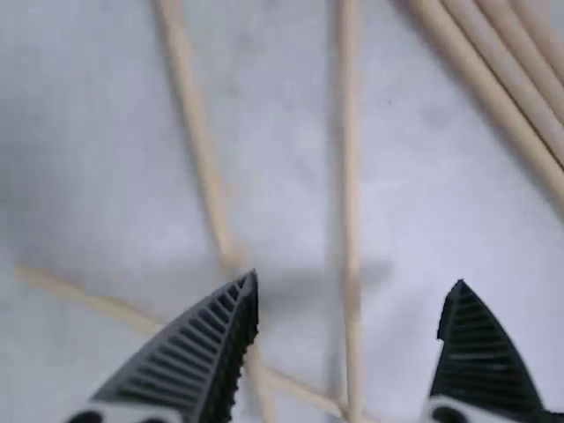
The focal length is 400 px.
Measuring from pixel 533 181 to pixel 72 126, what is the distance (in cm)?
17.8

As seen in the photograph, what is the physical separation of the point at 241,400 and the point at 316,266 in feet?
0.277

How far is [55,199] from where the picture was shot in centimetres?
16.1

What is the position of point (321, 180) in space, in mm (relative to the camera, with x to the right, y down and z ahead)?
(15, -13, 158)

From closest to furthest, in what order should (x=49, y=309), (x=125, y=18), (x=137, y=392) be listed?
1. (x=137, y=392)
2. (x=125, y=18)
3. (x=49, y=309)

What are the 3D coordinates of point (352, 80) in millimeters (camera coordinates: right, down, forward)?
(25, -47, 143)

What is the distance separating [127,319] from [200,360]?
0.107 m

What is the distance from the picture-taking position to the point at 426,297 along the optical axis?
17.9 centimetres

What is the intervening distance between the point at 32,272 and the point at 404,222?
162 mm

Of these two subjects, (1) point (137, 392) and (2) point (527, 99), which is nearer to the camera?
(1) point (137, 392)

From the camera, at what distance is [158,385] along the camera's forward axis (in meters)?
0.085

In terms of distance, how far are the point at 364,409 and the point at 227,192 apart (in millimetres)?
135

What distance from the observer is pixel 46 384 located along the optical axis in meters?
0.200

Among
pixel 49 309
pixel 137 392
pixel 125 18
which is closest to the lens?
pixel 137 392

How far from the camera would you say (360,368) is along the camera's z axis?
7.64 inches

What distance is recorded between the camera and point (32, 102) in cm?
14.7

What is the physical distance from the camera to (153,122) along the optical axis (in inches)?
5.87

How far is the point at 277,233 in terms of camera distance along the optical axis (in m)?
0.167

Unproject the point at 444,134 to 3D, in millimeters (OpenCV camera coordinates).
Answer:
(61, -29, 150)

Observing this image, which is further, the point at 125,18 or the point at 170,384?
the point at 125,18

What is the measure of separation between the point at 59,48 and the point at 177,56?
0.042 metres

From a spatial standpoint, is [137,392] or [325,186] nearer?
[137,392]

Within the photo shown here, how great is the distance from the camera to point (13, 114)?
148 mm
